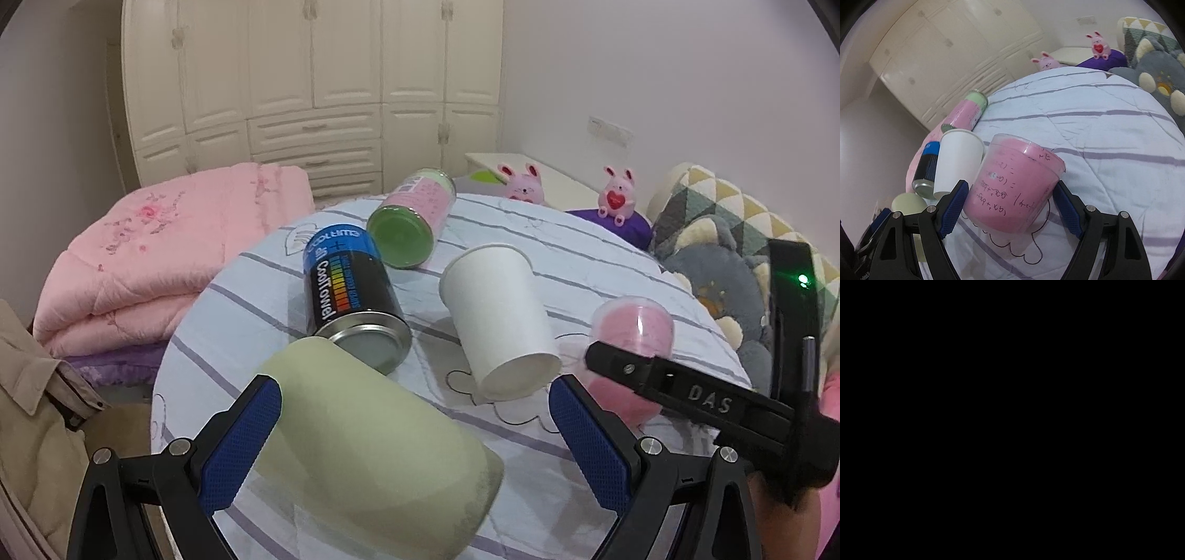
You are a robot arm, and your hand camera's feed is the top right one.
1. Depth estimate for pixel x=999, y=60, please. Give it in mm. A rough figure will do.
1535
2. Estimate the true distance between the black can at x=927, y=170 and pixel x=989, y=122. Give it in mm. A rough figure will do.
158
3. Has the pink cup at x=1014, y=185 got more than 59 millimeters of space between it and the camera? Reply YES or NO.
YES
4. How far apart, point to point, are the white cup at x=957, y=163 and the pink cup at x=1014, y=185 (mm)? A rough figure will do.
92
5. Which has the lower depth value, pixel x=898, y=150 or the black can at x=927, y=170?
black can at x=927, y=170
